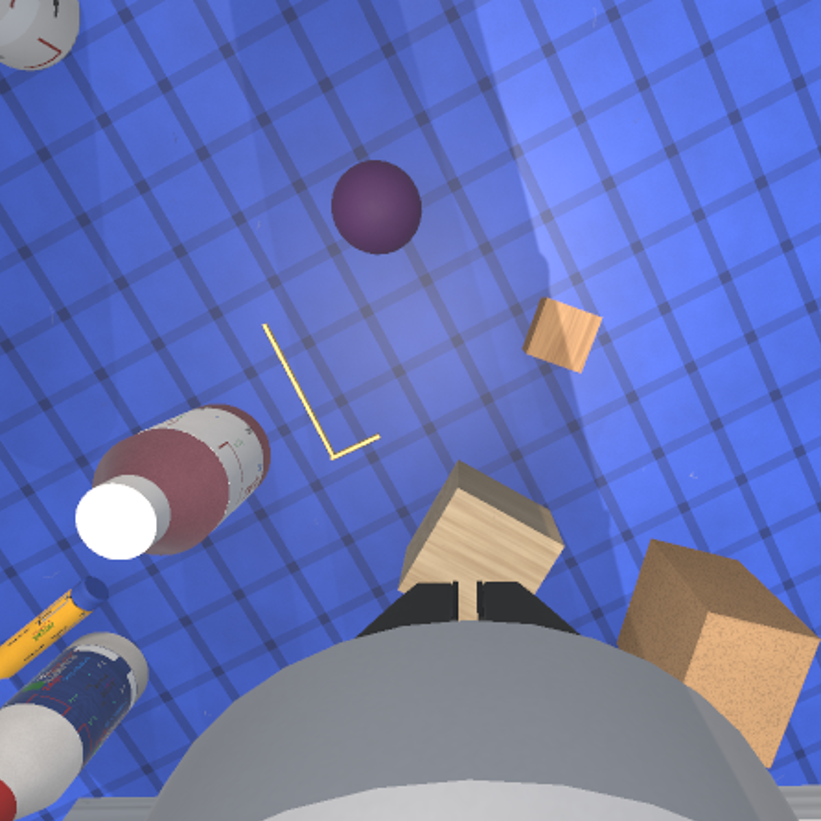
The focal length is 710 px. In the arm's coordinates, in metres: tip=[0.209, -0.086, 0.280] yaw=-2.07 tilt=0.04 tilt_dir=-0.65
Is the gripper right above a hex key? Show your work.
Hex key: pixel (308, 407)
Spot straight below the gripper: (463, 411)
Error right in the picture ≈ -0.082 m
Error up in the picture ≈ 0.002 m
Picture right, in the arm's axes = (cos(yaw), sin(yaw)) = (cos(-2.07), sin(-2.07)) = (-0.479, -0.878)
Picture up, in the arm's axes = (-sin(yaw), cos(yaw)) = (0.878, -0.479)
Move = error right × picture right + error up × picture up = -0.082 × (-0.479, -0.878) + 0.002 × (0.878, -0.479) = (0.041, 0.071) m
Goal = tip + move = (0.209, -0.086) + (0.041, 0.071) = (0.250, -0.015) m
Distance to move = √(0.041² + 0.071²) = 0.082 m
Lined up (within 0.02 m)? 0.082 ≥ 0.02, so no
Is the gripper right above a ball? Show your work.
Ball: pixel (376, 207)
Spot straight below the gripper: (463, 411)
Error right in the picture ≈ -0.038 m
Error up in the picture ≈ 0.100 m
Picture right, in the arm's axes = (cos(yaw), sin(yaw)) = (cos(-2.07), sin(-2.07)) = (-0.479, -0.878)
Picture up, in the arm's axes = (-sin(yaw), cos(yaw)) = (0.878, -0.479)
Move = error right × picture right + error up × picture up = -0.038 × (-0.479, -0.878) + 0.100 × (0.878, -0.479) = (0.106, -0.015) m
Goal = tip + move = (0.209, -0.086) + (0.106, -0.015) = (0.315, -0.101) m
Distance to move = √(0.106² + (-0.015)²) = 0.107 m
Lined up (within 0.02 m)? 0.107 ≥ 0.02, so no
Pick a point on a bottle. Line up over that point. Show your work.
Bottle: pixel (173, 483)
Spot straight below the gripper: (463, 411)
Error right in the picture ≈ -0.116 m
Error up in the picture ≈ -0.013 m
Picture right, in the arm's axes = (cos(yaw), sin(yaw)) = (cos(-2.07), sin(-2.07)) = (-0.479, -0.878)
Picture up, in the arm's axes = (-sin(yaw), cos(yaw)) = (0.878, -0.479)
Move = error right × picture right + error up × picture up = -0.116 × (-0.479, -0.878) + (-0.013) × (0.878, -0.479) = (0.044, 0.108) m
Goal = tip + move = (0.209, -0.086) + (0.044, 0.108) = (0.253, 0.022) m
Distance to move = √(0.044² + 0.108²) = 0.117 m
Lined up already (within 0.02 m)? 0.117 ≥ 0.02, so no
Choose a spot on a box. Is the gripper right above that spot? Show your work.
Box: pixel (720, 639)
Spot straight below the gripper: (463, 411)
Error right in the picture ≈ 0.110 m
Error up in the picture ≈ -0.085 m
Picture right, in the arm's axes = (cos(yaw), sin(yaw)) = (cos(-2.07), sin(-2.07)) = (-0.479, -0.878)
Picture up, in the arm's axes = (-sin(yaw), cos(yaw)) = (0.878, -0.479)
Move = error right × picture right + error up × picture up = 0.110 × (-0.479, -0.878) + (-0.085) × (0.878, -0.479) = (-0.127, -0.056) m
Goal = tip + move = (0.209, -0.086) + (-0.127, -0.056) = (0.082, -0.142) m
Distance to move = √((-0.127)² + (-0.056)²) = 0.139 m
Lined up (within 0.02 m)? 0.139 ≥ 0.02, so no
